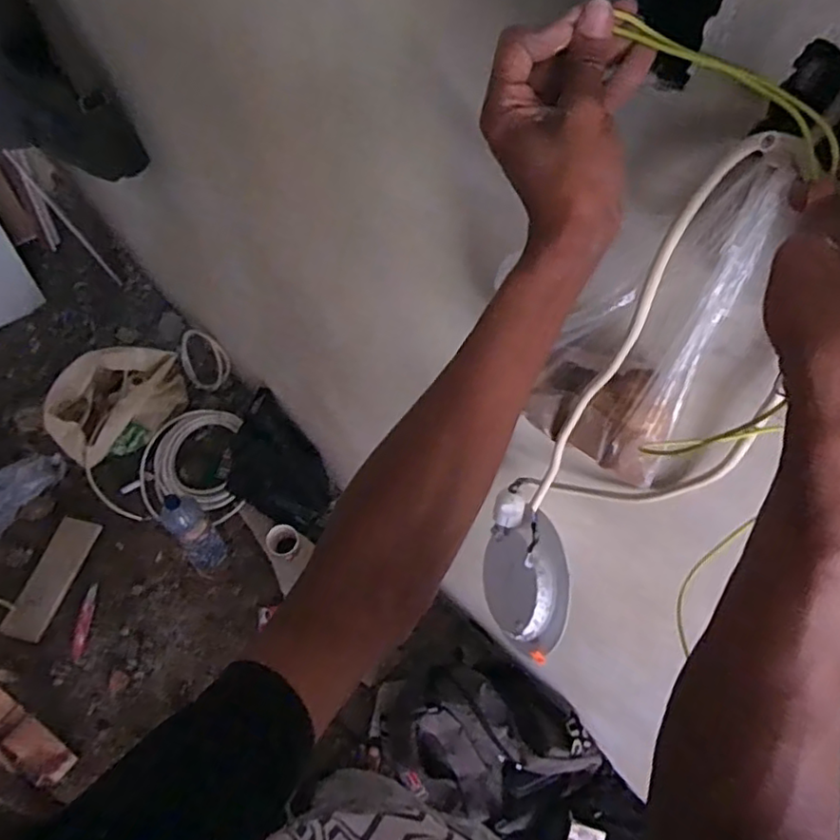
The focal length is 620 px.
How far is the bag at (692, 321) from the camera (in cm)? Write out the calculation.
Opposite edges: (788, 135), (592, 460)
Real size ~ 27.3 cm
Size in the image = sqrt((788 - 592)**2 + (460 - 135)**2) = 380 px
Depth = focal length * real size / size in the image = 620 * 27.3 / 380 = 44.5 cm
